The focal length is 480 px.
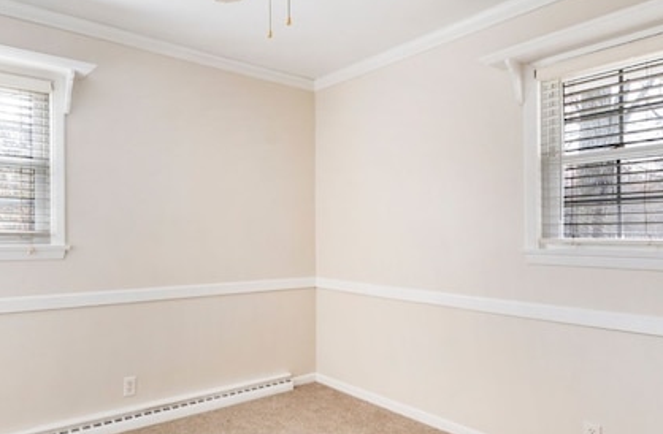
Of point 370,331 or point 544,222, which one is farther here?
point 370,331

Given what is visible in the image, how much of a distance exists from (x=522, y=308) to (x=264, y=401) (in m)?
1.88

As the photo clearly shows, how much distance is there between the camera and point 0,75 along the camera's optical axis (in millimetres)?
2516

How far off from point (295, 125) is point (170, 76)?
1.10 m

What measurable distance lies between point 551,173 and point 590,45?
2.04 feet

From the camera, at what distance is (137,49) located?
307 cm

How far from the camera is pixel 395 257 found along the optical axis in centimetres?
342

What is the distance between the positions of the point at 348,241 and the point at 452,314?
1035 millimetres

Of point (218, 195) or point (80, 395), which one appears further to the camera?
point (218, 195)

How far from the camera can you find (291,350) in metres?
3.80

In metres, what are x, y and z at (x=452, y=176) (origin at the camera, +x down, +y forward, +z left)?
(-0.24, 3.11, -0.73)

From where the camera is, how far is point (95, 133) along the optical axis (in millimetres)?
2842

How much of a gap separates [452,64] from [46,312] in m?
2.84

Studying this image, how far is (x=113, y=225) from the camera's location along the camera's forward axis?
9.49 feet

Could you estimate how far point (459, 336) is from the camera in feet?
9.90

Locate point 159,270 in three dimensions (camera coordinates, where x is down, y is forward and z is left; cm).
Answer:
(36, 310, 115)

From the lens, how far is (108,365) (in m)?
2.82

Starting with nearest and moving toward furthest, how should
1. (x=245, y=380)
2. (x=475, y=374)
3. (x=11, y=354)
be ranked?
1. (x=11, y=354)
2. (x=475, y=374)
3. (x=245, y=380)

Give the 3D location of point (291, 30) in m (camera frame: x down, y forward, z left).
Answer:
(-1.15, 3.11, 0.27)

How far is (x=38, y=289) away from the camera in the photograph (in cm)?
257

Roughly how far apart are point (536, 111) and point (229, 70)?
2.04m

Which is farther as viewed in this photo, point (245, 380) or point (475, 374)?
point (245, 380)

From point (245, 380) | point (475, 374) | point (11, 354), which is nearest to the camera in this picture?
point (11, 354)
